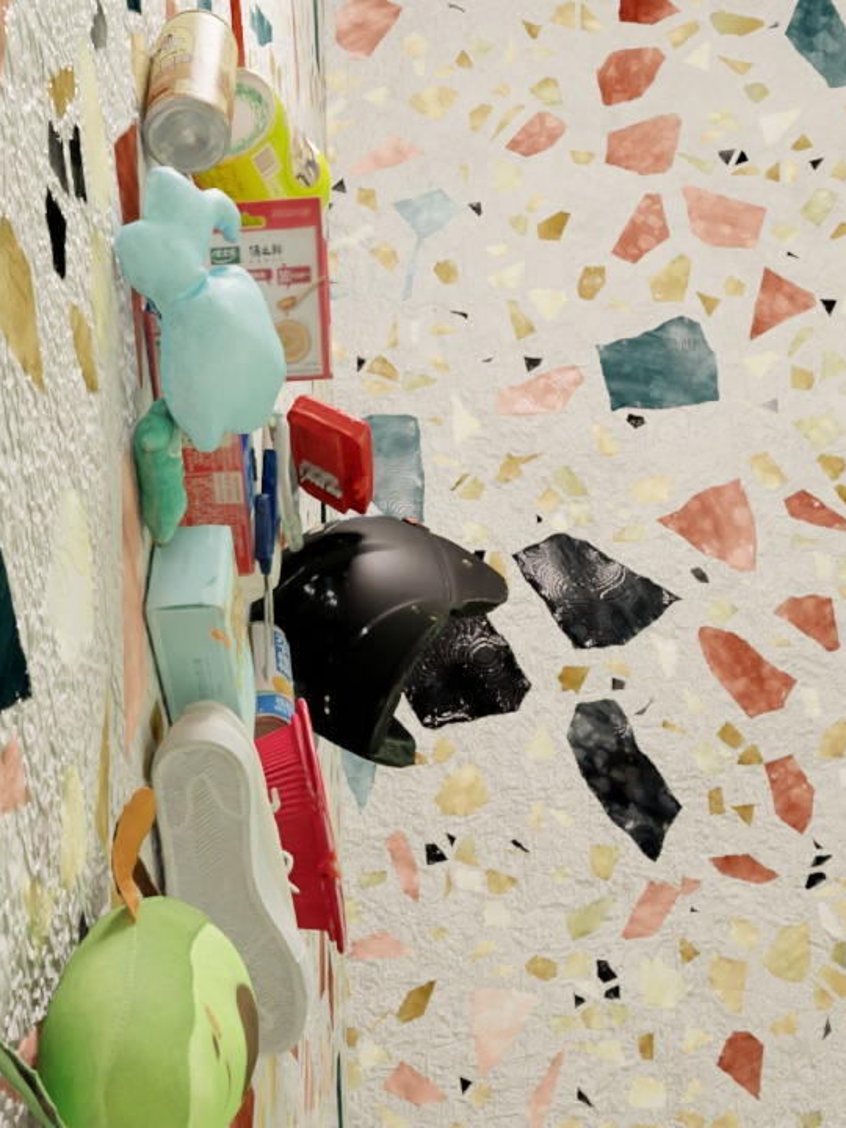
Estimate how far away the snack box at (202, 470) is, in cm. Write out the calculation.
Edges: (144, 311), (249, 575)
Physical size across the view ≈ 19.4 cm
Size in the image = √((249 − 144)² + (575 − 311)²) = 284 px
Focal length ≈ 1440 px
Distance = focal length × physical size ÷ size in the image = 1440 × 19.4 ÷ 284 = 98.4 cm
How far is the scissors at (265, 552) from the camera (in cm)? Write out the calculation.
Edges: (268, 447), (261, 679)
Physical size across the view ≈ 16.7 cm
Size in the image = √((268 − 261)² + (679 − 447)²) = 232 px
Distance = focal length × physical size ÷ size in the image = 1440 × 16.7 ÷ 232 = 103.7 cm
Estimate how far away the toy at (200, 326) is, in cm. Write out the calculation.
Edges: (155, 167), (243, 434)
Physical size across the view ≈ 17.0 cm
Size in the image = √((243 − 155)² + (434 − 167)²) = 281 px
Distance = focal length × physical size ÷ size in the image = 1440 × 17.0 ÷ 281 = 87.1 cm
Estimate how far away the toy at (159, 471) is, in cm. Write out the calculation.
Edges: (155, 400), (166, 543)
Physical size across the view ≈ 8.8 cm
Size in the image = √((166 − 155)² + (543 − 400)²) = 143 px
Distance = focal length × physical size ÷ size in the image = 1440 × 8.8 ÷ 143 = 88.6 cm
